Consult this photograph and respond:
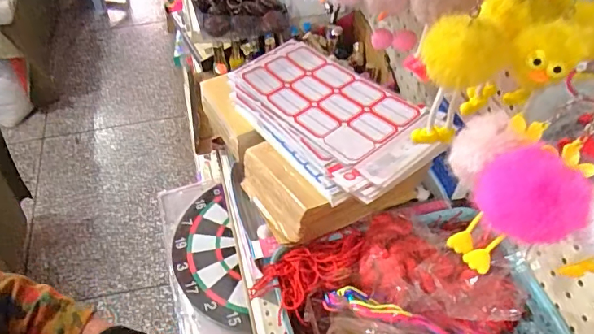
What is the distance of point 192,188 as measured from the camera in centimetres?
96.8

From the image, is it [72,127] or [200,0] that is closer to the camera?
[200,0]

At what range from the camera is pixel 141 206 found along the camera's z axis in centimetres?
163.3

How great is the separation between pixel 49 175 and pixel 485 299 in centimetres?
165.2

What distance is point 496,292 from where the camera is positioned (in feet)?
1.62

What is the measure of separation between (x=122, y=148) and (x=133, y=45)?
72.2 centimetres

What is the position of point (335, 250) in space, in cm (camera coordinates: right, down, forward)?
(4.3, 9.7, 53.6)

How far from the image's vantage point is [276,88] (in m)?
0.57

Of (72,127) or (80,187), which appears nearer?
(80,187)

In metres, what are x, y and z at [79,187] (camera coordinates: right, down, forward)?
(-0.824, 0.076, 1.657)

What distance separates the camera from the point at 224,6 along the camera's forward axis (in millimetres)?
850

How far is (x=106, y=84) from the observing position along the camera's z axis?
2049mm

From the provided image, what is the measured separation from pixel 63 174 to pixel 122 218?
0.34m

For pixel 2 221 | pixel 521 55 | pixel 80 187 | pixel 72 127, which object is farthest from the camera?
pixel 72 127

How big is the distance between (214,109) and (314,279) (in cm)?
27.8

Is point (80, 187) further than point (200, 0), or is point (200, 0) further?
point (80, 187)

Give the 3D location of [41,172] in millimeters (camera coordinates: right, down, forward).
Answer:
(-997, 20, 1688)

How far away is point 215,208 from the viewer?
0.91 metres

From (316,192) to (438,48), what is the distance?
0.666ft

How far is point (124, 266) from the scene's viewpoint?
1.46 metres

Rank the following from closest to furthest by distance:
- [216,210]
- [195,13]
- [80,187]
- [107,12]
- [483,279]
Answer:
[483,279] → [195,13] → [216,210] → [80,187] → [107,12]

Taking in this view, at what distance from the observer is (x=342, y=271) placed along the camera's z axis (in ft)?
1.67

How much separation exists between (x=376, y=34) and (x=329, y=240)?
9.23 inches
